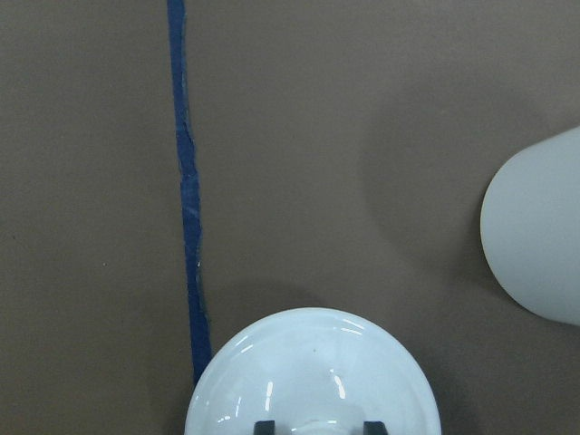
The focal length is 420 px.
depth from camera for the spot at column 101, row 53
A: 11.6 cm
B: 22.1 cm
B

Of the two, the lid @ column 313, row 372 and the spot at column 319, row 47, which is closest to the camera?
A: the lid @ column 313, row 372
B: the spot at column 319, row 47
A

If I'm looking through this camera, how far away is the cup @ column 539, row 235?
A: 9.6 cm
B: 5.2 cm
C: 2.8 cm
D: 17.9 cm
D

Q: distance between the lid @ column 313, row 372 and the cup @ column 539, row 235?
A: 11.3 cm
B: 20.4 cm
A

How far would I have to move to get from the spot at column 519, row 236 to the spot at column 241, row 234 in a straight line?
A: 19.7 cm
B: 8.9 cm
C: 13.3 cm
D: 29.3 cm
C

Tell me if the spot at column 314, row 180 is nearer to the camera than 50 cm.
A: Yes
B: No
A

